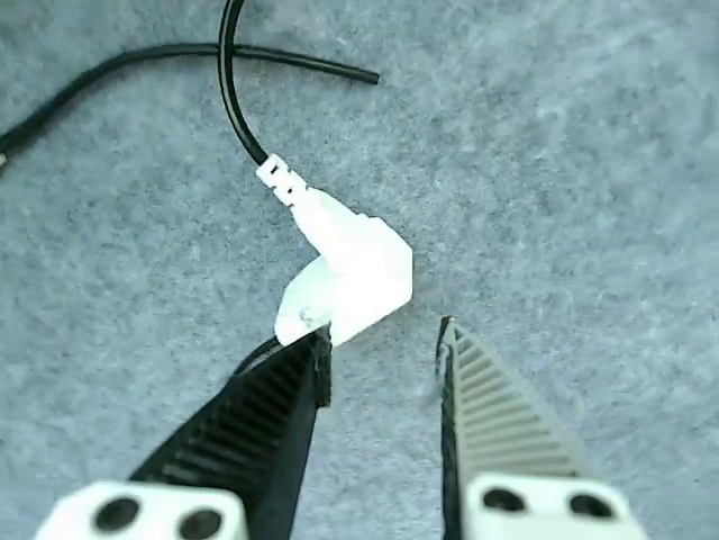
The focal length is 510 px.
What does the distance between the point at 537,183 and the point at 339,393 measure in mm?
119

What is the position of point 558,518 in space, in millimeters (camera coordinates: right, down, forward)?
(28, 34, 70)

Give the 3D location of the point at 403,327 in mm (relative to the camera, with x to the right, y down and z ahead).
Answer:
(18, 23, 207)

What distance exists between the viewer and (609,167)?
0.174 m

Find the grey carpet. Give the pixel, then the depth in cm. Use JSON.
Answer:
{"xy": [584, 169], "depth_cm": 17.5}

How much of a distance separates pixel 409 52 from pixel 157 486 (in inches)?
5.40

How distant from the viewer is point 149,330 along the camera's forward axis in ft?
0.686

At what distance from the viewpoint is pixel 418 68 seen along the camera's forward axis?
16.0 cm

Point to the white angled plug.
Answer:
[351, 273]

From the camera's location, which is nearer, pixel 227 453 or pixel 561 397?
pixel 227 453

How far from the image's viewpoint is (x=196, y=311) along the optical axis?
0.671 feet

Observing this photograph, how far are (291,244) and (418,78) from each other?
7.3 cm

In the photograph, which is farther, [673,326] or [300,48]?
[673,326]

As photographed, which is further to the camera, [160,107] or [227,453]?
[160,107]

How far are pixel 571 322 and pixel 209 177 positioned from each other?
0.150 m

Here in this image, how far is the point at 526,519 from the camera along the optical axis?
0.070 m

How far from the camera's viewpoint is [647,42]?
6.15 inches

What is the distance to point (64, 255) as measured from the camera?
19.4 cm

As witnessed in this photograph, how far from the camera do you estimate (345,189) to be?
180 millimetres
